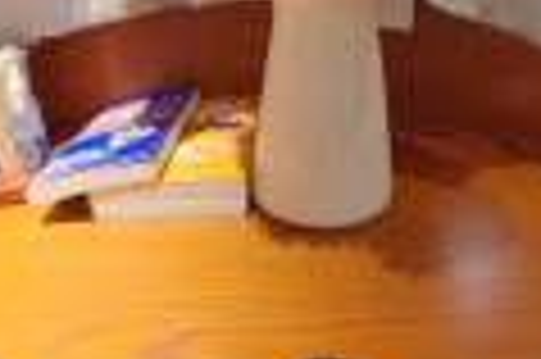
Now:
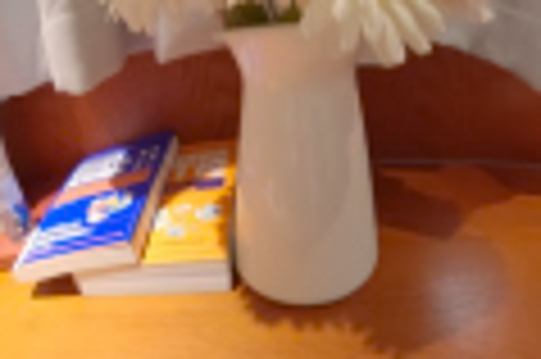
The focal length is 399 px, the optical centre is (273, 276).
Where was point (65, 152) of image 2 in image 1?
[88, 102]
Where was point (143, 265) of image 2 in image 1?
[161, 184]
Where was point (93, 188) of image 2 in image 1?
[115, 125]
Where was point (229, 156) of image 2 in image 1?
[250, 105]
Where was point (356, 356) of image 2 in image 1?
[372, 274]
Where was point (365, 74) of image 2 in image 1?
[384, 34]
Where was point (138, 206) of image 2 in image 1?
[161, 134]
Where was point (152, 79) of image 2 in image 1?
[180, 36]
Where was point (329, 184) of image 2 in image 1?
[349, 103]
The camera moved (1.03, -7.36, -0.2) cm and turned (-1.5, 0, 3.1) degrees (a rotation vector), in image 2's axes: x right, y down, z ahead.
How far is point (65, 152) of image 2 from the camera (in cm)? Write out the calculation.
Match in image 1: (88, 102)
Lens distortion: too large to triangulate
Depth by eye: about 47.1 cm
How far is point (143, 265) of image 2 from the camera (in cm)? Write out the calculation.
Match in image 1: (161, 184)
Lens distortion: too large to triangulate
Depth by eye: about 33.3 cm
